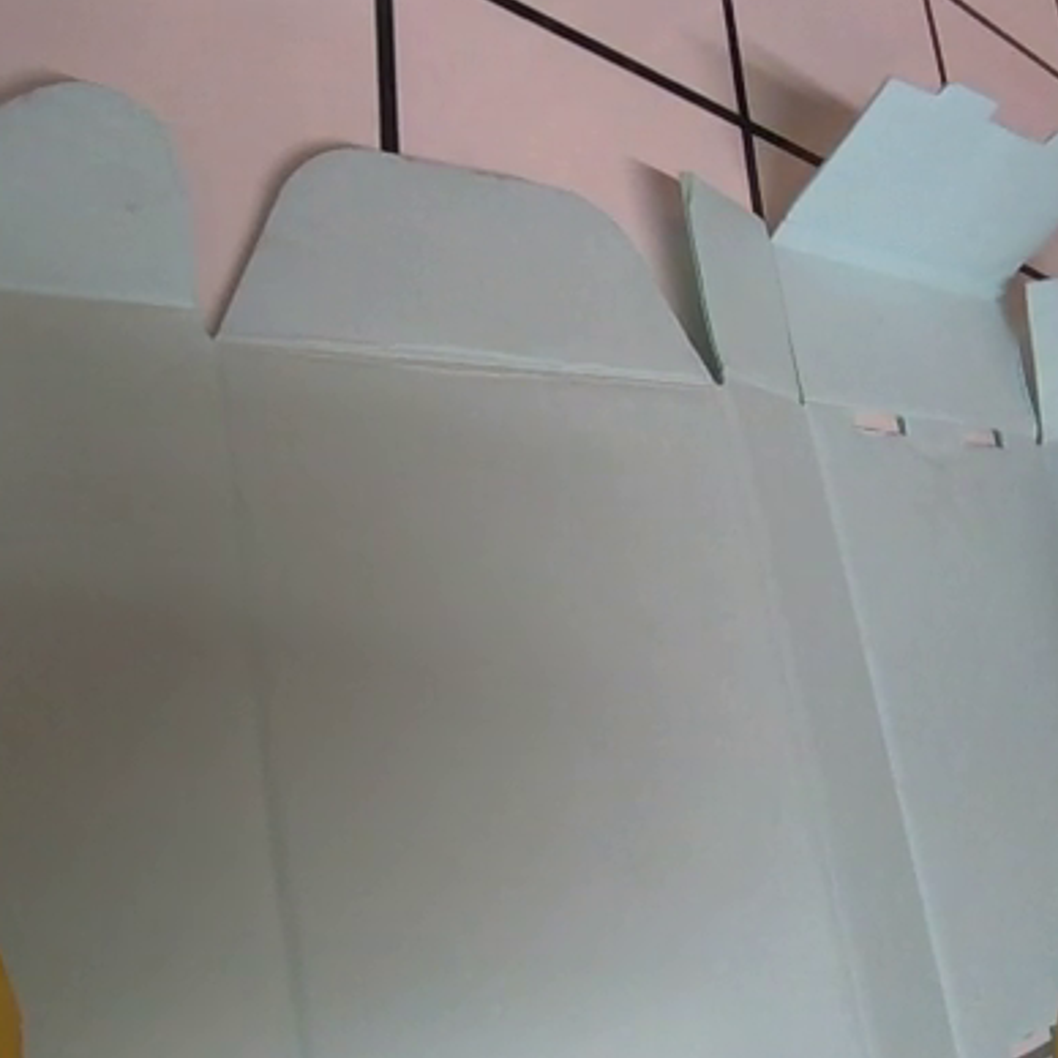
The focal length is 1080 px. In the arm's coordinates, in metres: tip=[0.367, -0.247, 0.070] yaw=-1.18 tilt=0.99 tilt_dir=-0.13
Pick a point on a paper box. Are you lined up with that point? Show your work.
Paper box: at (546, 789)
Going straight down, the gripper lands at: (254, 1006)
Gap right in the picture ≈ 0.047 m
Gap up in the picture ≈ 0.033 m
Picture right, in the arm's axes = (cos(yaw), sin(yaw)) = (cos(-1.18), sin(-1.18)) = (0.381, -0.925)
Picture up, in the arm's axes = (-sin(yaw), cos(yaw)) = (0.925, 0.381)
Move = gap right · picture right + gap up · picture up = 0.047 · (0.381, -0.925) + 0.033 · (0.925, 0.381) = (0.048, -0.031) m
New position = tip + move = (0.367, -0.247) + (0.048, -0.031) = (0.415, -0.278) m
Length of the move = √(0.048² + (-0.031)²) = 0.057 m
Lined up (within 0.02 m)? 0.057 ≥ 0.02, so no
